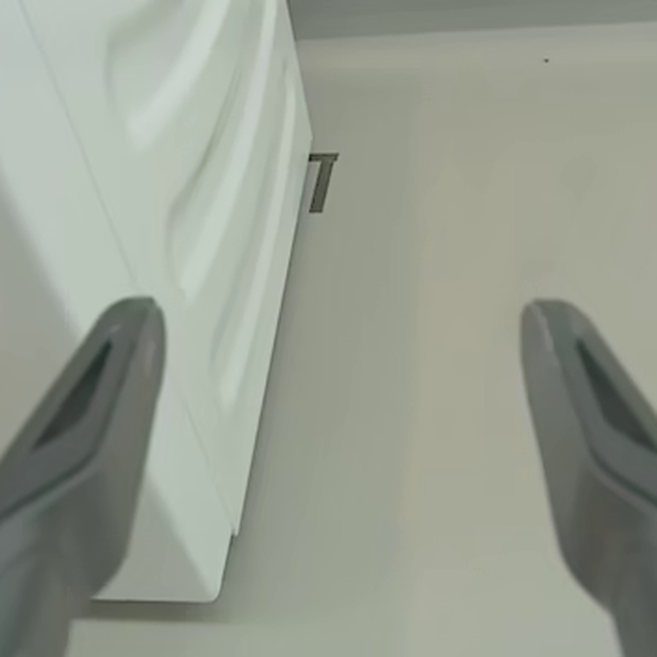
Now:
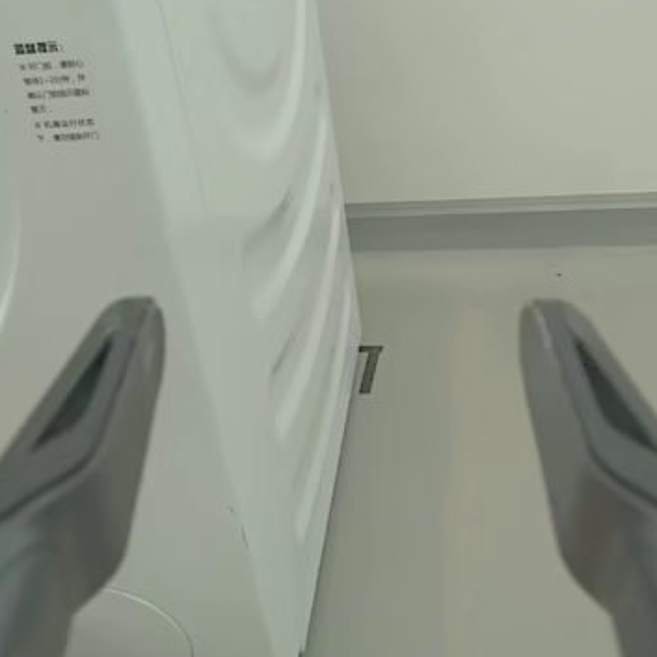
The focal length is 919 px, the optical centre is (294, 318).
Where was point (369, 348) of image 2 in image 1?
[321, 157]
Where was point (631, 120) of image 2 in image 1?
out of view
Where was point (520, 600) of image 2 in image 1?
[491, 469]
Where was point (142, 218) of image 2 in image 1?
out of view
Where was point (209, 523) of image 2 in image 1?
hidden
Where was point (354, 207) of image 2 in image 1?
out of view
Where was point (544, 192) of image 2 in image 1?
out of view
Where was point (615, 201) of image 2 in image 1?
out of view
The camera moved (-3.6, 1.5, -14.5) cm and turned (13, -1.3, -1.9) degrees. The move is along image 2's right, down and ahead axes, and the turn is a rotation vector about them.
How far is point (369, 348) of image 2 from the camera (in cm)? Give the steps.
In image 1: (321, 157)
Lens distortion: small
Corrected for the turn = (321, 157) rotated by (-13, 1.3, 1.9) degrees = (343, 368)
Disparity in x = 343 - 369 = -26 px
Pixels from centre = 343 - 294 = 49 px
Depth = (focal length × move right - pixels from centre × move ahead) / disparity = (919 × (-3.6) - 49 × (-14.5)) / (-26) = (-3308.4 - (-710.5)) / (-26) = -2597.9 / (-26) = 99.9 cm
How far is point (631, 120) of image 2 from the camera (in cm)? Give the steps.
In image 1: out of view, so can't triangulate
Depth ≈ 98.1 cm
